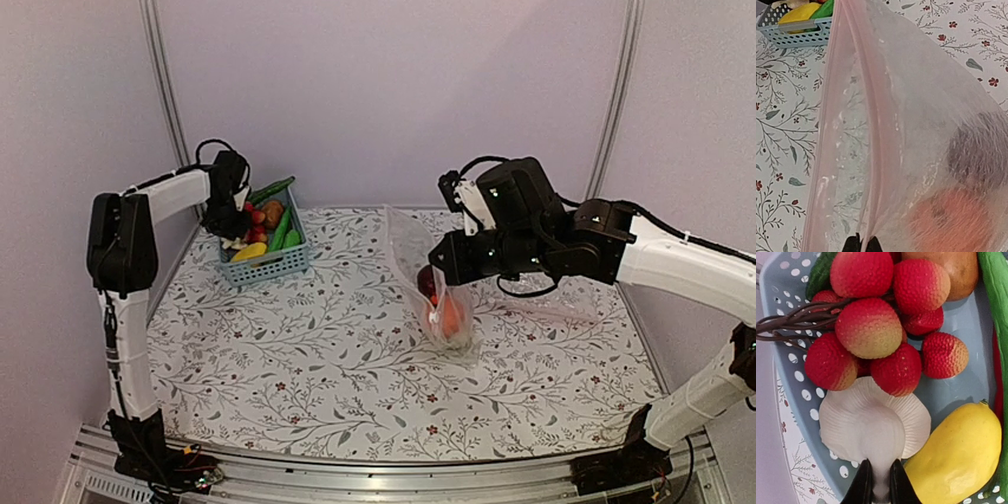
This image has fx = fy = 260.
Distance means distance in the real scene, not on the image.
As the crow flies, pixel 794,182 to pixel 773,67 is 10 inches.
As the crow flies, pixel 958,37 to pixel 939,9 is 3 inches.
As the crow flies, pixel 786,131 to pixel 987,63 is 14 inches.
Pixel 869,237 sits 3 inches from the camera.
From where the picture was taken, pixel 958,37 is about 17 inches away.
